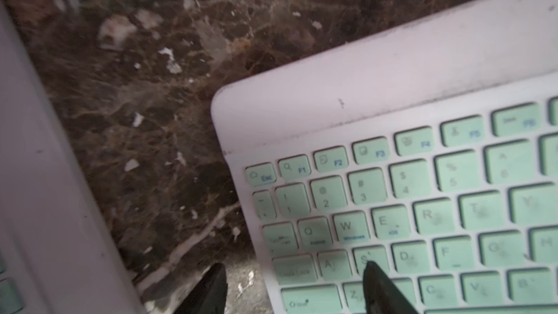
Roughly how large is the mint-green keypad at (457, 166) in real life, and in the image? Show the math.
Real span: about 1.5 cm
Edge pixels: (455, 153), (461, 190)
Span in pixels = sqrt((461 - 455)^2 + (190 - 153)^2) = 37 px
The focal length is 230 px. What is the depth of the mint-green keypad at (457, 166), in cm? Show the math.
Distance from the camera = focal length * real span / span in pixels = 230 * 1.5 / 37 = 9.3 cm
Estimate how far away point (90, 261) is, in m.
0.102
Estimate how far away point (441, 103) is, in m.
0.089
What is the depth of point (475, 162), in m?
0.091
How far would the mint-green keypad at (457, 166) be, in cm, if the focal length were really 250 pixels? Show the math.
Distance from the camera = focal length * real span / span in pixels = 250 * 1.5 / 37 = 10.1 cm
